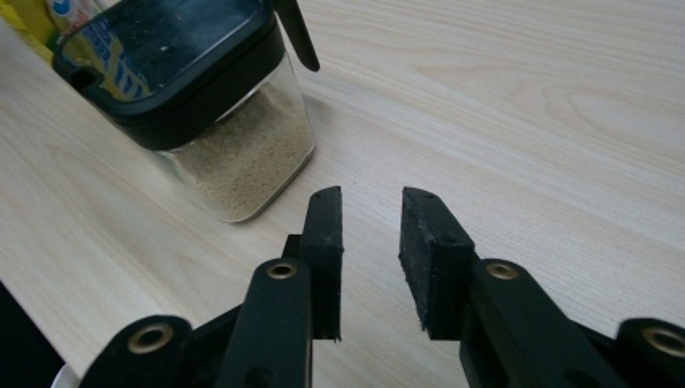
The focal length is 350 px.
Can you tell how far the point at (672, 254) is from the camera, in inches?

5.8

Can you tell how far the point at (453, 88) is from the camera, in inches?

8.4

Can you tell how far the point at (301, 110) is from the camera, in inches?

6.8

